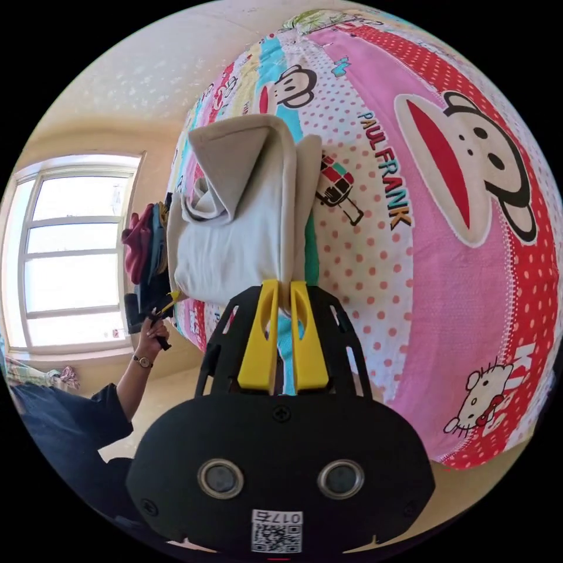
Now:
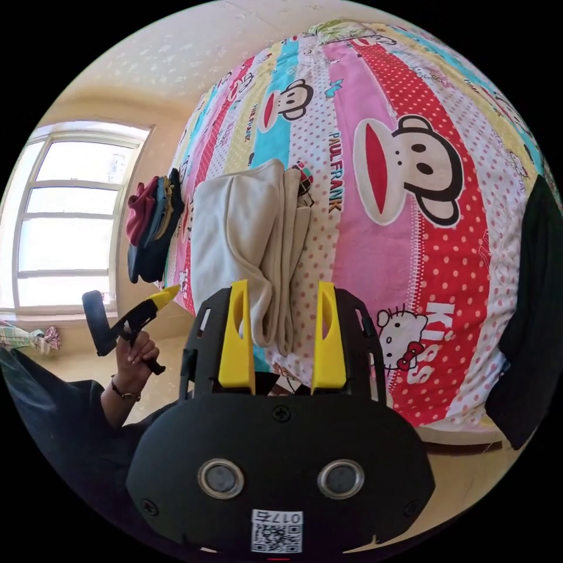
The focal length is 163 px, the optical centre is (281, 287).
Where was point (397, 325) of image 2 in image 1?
[485, 383]
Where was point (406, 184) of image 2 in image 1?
[486, 183]
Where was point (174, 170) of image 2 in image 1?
[169, 195]
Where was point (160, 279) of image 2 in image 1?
[171, 316]
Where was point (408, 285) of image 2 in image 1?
[502, 332]
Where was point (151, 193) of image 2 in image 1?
[146, 224]
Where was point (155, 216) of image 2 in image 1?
[154, 248]
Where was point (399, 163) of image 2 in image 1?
[470, 152]
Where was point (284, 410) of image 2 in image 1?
on the gripper
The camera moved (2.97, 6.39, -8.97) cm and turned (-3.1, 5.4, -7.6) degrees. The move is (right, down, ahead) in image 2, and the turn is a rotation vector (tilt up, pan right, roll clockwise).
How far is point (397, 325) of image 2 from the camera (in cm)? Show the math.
Same point in image 1: (485, 383)
Lens distortion: too large to triangulate
Depth ≈ 16.9 cm
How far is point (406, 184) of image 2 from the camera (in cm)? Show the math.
Same point in image 1: (486, 183)
Lens distortion: too large to triangulate
Depth ≈ 15.6 cm
